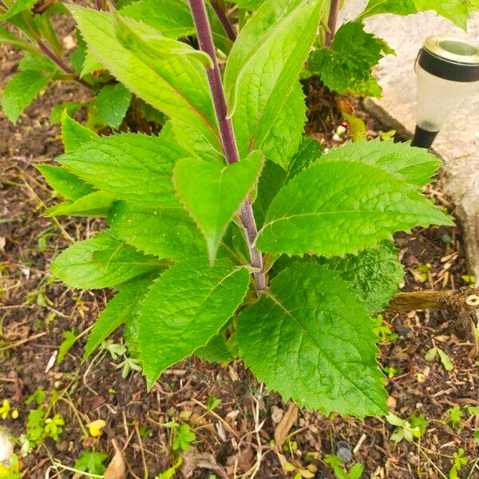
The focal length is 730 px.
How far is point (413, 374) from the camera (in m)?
0.785
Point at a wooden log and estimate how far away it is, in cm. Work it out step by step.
Position in the image: (436, 300)
Opposite edges: (389, 303), (478, 297)
Apparent size = √((478 − 389)² + (303 − 297)²) = 89 px
Physical size ≈ 8.0 cm
Depth = focal length × physical size / apparent size = 730 × 8.0 / 89 = 65.6 cm
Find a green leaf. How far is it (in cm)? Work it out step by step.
Position in the image: (342, 211)
Opposite edges: (264, 223), (427, 199)
Apparent size = √((427 − 264)² + (223 − 199)²) = 165 px
Physical size ≈ 12.1 cm
Depth = focal length × physical size / apparent size = 730 × 12.1 / 165 = 53.5 cm
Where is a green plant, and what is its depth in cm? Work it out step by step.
Position in the image: (41, 421)
Opposite edges: (26, 455), (53, 389)
Apparent size = √((53 − 26)² + (455 − 389)²) = 71 px
Physical size ≈ 7.9 cm
Depth = focal length × physical size / apparent size = 730 × 7.9 / 71 = 81.2 cm
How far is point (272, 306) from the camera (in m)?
0.639
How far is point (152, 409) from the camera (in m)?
0.797
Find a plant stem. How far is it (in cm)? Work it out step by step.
Position in the image: (61, 63)
Opposite edges: (37, 41), (90, 89)
Apparent size = √((90 − 37)² + (89 − 41)²) = 72 px
Physical size ≈ 8.8 cm
Depth = focal length × physical size / apparent size = 730 × 8.8 / 72 = 89.2 cm
